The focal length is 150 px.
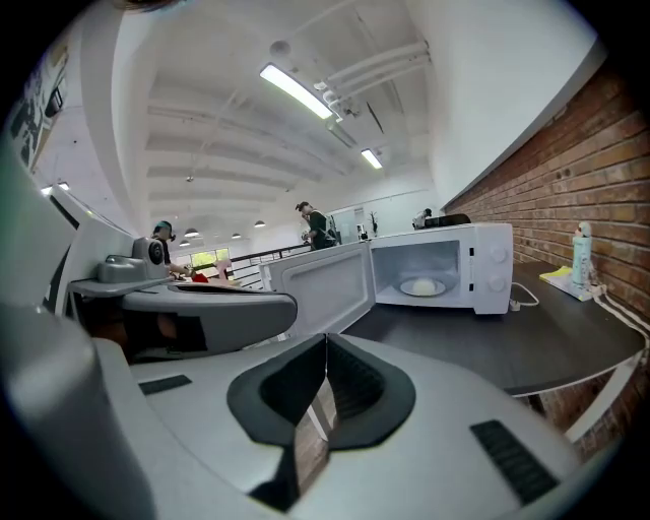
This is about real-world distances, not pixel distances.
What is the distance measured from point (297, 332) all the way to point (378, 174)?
5.372m

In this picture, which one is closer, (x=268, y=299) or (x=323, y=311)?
(x=268, y=299)

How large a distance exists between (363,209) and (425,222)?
8.008 feet

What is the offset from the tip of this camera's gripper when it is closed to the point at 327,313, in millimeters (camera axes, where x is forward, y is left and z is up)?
(299, -8, -97)

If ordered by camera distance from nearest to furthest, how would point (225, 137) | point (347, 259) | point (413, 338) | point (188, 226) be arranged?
point (413, 338)
point (347, 259)
point (225, 137)
point (188, 226)

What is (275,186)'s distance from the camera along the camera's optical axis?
15.981 feet

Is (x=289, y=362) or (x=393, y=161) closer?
(x=289, y=362)

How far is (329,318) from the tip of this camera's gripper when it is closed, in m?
0.324

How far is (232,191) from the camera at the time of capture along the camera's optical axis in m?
4.434

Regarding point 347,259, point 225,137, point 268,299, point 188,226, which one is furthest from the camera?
point 188,226

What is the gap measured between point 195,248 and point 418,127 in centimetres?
743.1

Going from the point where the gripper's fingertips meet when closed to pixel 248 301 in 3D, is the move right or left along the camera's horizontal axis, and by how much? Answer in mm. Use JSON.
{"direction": "left", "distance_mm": 37}

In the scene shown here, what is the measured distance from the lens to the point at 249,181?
4.088 meters

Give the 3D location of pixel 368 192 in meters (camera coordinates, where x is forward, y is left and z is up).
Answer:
(4.837, -1.371, 2.218)

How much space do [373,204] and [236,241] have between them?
201.41 inches

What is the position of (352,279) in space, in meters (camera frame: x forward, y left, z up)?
(0.479, -0.081, -0.068)

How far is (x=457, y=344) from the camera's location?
264mm

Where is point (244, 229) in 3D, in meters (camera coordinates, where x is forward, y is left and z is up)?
(5.447, 3.203, 1.134)

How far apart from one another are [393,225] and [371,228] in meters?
0.759

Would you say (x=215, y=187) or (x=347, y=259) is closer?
(x=347, y=259)

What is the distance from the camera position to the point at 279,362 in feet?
0.206

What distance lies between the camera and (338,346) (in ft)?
0.282

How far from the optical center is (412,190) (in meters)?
4.020

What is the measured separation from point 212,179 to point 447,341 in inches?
205.77

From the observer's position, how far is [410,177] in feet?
12.974

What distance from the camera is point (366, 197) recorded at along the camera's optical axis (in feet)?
16.117

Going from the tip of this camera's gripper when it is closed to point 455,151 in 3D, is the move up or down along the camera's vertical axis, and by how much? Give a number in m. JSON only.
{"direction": "up", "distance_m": 1.425}
